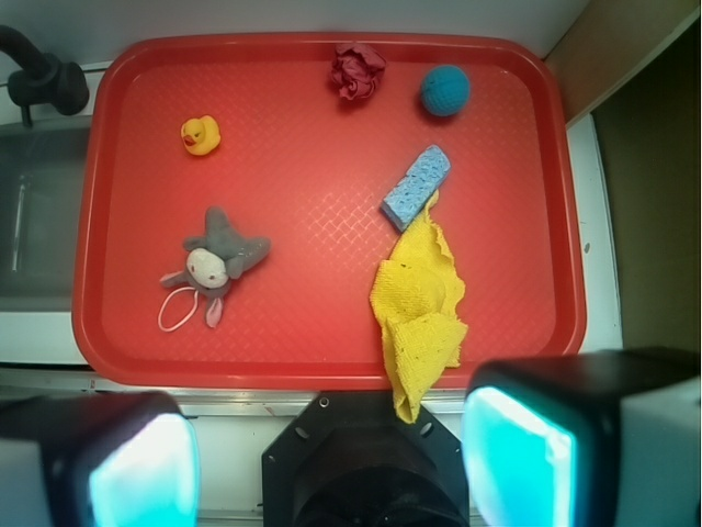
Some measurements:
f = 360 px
point-to-point distance the spot at (x=255, y=116)–the duck at (x=200, y=134): 0.051 m
point-to-point distance the spot at (x=260, y=348)–the spot at (x=465, y=277): 0.178 m
point-to-point distance the spot at (x=395, y=247)–the spot at (x=417, y=440): 0.148 m
point-to-point distance the spot at (x=196, y=415)–the spot at (x=574, y=231): 0.346 m
